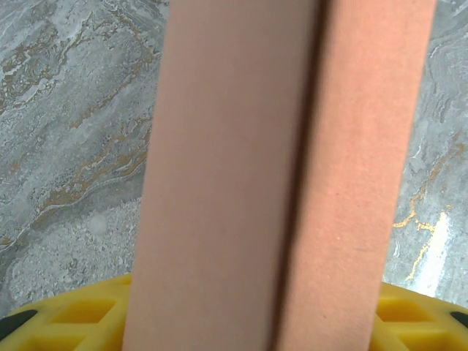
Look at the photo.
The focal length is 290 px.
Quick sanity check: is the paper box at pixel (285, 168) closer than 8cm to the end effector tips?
Yes.

